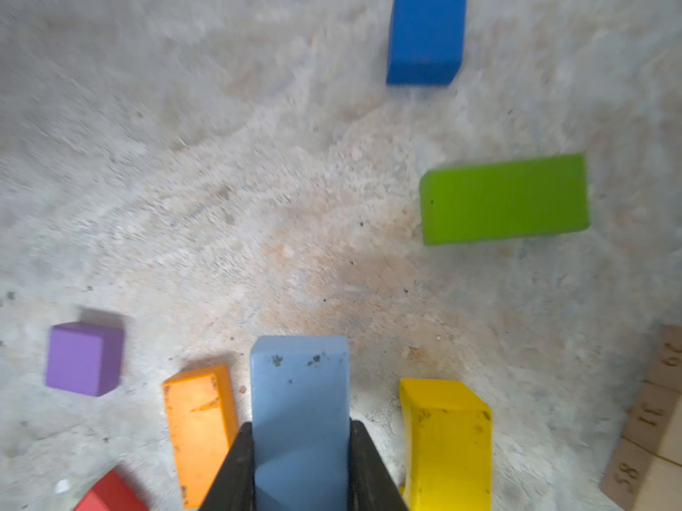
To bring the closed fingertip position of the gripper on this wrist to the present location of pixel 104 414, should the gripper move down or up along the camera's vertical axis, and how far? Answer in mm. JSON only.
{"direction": "down", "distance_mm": 25}

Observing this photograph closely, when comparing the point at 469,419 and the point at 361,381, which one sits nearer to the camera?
the point at 469,419

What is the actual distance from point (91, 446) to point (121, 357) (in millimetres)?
50

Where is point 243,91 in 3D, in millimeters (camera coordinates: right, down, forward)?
(-51, -78, 146)

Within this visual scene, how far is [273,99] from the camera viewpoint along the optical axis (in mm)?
146

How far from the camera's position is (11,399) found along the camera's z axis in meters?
0.14

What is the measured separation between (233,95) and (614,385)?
21.7cm

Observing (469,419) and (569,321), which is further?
(569,321)

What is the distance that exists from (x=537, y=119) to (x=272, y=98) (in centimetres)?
12.5

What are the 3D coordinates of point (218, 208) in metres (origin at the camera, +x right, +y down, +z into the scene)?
(-0.064, -0.022, 0.143)

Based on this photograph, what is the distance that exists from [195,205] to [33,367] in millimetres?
127

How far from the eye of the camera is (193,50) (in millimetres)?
147

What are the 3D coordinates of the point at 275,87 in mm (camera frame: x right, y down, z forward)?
(-34, -79, 147)

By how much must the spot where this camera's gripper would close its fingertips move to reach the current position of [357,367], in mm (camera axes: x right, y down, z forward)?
(21, -4, 50)

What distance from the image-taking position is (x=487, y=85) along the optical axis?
5.85 inches

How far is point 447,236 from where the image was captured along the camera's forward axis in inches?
5.09

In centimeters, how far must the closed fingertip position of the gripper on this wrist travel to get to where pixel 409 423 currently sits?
5.0

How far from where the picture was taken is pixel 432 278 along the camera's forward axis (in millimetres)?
143

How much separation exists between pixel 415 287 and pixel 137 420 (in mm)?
160

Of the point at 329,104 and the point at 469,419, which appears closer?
the point at 469,419

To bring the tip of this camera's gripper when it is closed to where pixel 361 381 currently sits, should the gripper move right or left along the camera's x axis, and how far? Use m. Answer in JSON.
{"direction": "right", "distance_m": 0.022}

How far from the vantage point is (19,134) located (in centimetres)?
14.4

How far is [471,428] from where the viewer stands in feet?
0.37

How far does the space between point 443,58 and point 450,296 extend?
0.318 ft

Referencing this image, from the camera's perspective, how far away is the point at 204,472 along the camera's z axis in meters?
0.12
